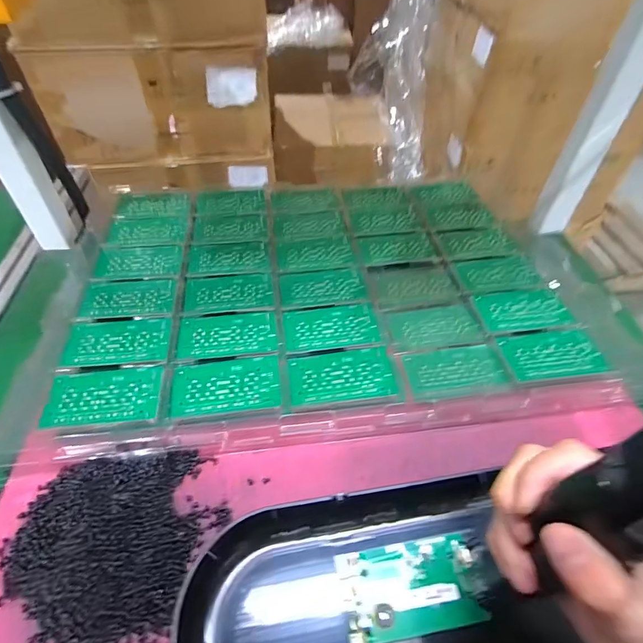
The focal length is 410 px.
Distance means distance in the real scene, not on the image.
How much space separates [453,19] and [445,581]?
140.5 cm

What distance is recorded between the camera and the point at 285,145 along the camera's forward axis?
5.174 ft

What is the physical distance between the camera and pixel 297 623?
300 mm

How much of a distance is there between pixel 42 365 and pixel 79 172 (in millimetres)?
484

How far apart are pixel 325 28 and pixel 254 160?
127.3 cm

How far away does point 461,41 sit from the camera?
3.750ft

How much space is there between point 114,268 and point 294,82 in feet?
6.225

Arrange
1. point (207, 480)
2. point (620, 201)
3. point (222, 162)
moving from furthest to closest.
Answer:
point (620, 201), point (222, 162), point (207, 480)

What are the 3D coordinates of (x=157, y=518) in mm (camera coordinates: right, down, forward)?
(-138, 166, 343)

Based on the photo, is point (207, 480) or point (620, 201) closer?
point (207, 480)

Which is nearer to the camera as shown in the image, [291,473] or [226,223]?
[291,473]

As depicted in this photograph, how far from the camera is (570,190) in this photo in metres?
0.596

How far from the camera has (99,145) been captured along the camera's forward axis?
98.0cm

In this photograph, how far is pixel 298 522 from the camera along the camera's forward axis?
34.7 centimetres

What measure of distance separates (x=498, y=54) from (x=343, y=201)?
0.706 metres

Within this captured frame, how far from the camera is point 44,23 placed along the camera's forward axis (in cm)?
77.0

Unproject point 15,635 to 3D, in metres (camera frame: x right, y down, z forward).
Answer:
(-0.220, 0.225, 0.291)

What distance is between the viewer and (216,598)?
302 millimetres

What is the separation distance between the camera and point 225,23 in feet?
2.806

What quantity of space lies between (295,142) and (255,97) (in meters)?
0.629

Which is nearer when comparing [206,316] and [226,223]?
[206,316]

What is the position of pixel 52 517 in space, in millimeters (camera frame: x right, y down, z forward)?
(-222, 161, 334)

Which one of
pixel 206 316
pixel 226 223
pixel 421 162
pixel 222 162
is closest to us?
pixel 206 316
